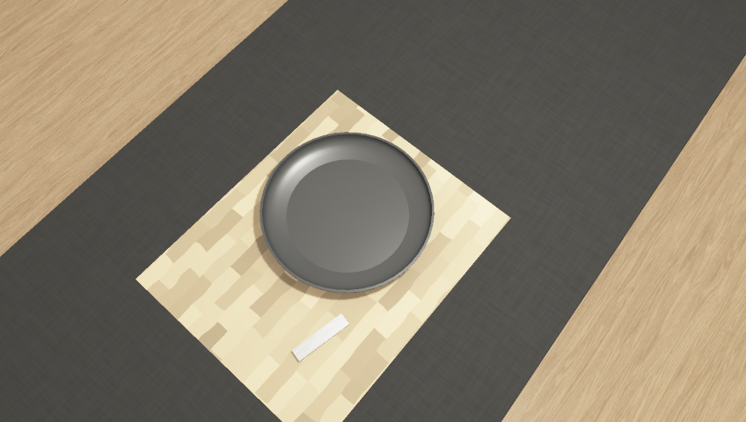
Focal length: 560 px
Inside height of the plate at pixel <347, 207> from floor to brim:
2.5 cm
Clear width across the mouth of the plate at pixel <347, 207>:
26.5 cm
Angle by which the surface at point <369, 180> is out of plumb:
90°
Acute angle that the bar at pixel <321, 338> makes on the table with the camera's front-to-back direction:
52°
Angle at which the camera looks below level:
67°
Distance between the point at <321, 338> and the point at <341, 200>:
22.4 cm
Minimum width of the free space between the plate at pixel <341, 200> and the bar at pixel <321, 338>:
3.2 cm
